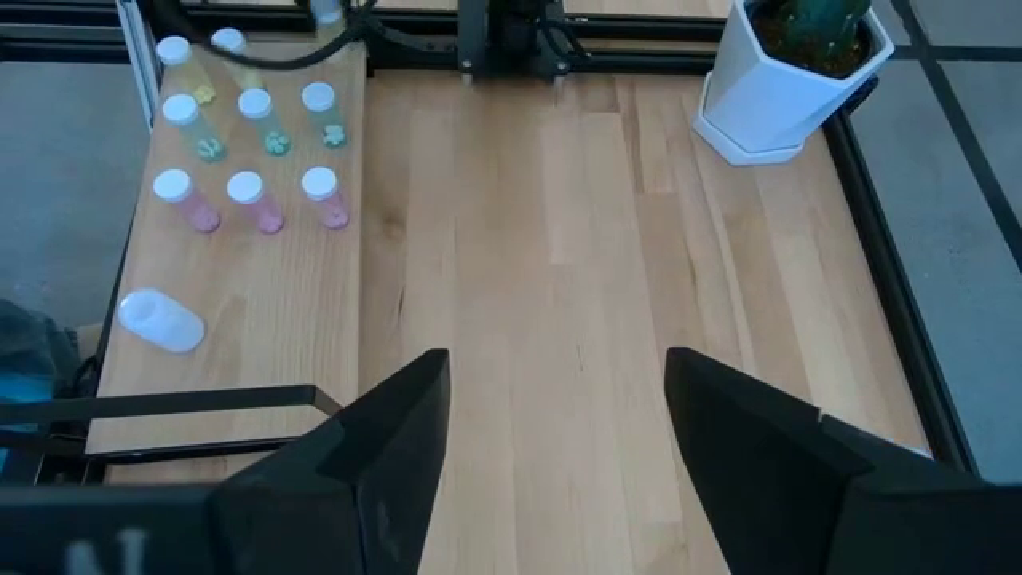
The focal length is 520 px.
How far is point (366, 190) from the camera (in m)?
0.53
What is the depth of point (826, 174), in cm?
58.0
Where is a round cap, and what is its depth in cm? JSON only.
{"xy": [246, 182], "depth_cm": 40.1}
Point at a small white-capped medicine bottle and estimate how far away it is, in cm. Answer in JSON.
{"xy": [154, 317], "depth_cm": 36.1}
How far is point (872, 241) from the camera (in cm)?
53.8
